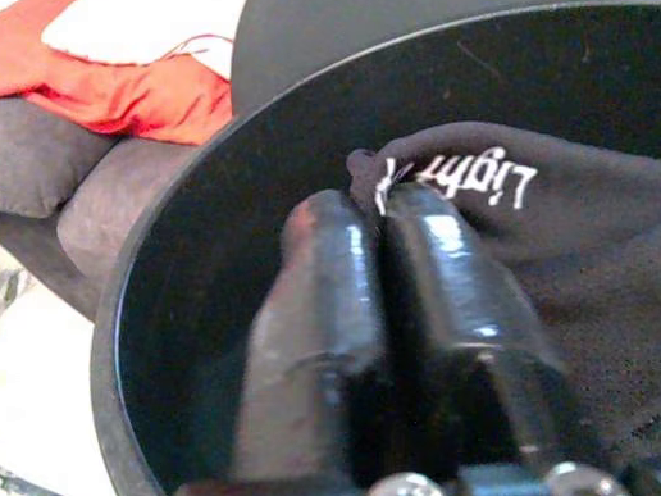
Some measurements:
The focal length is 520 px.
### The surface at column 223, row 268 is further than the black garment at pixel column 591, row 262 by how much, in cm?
18.8cm.

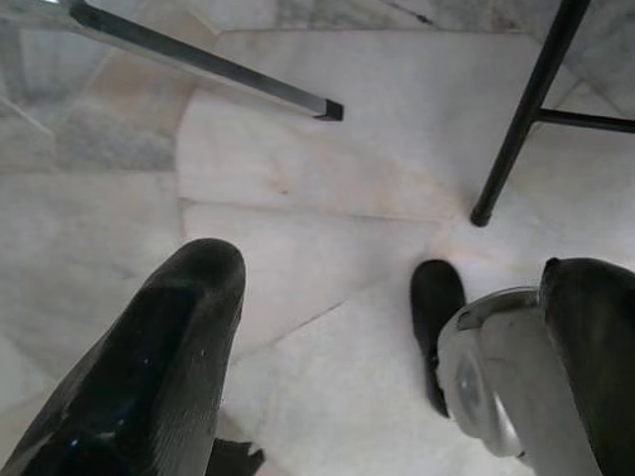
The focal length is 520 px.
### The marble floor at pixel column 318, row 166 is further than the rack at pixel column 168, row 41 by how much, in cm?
22.8cm.

